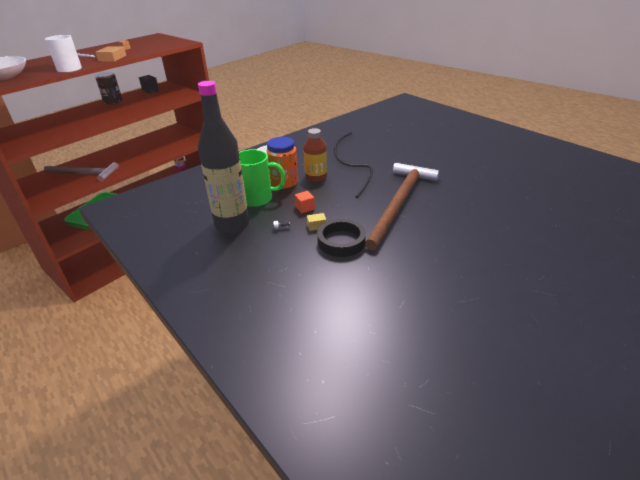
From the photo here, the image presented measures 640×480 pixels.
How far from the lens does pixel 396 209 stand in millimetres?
941

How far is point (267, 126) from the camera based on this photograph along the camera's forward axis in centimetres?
309.9

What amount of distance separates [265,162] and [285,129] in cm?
217.3

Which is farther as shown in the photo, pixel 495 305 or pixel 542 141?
pixel 542 141

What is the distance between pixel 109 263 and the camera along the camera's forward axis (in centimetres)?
188.2

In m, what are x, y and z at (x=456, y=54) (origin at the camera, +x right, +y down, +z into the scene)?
(1.275, -1.733, 4.060)

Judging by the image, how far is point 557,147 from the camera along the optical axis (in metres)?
1.205

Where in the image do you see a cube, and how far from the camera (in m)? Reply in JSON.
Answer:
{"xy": [304, 202], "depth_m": 0.960}

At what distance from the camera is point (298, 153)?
1222 millimetres

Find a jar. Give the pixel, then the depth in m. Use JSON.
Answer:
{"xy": [285, 159], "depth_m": 1.012}

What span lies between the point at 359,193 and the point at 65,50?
109.1 centimetres

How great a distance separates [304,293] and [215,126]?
0.347 m

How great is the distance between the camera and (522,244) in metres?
0.862

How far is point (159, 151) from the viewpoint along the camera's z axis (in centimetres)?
184.5

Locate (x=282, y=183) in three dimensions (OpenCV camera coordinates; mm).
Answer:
(-86, -130, 1000)

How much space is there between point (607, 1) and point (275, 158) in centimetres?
342.4

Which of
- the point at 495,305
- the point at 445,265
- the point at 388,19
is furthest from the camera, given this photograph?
the point at 388,19

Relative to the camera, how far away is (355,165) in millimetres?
1145

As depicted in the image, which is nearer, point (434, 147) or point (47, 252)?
point (434, 147)
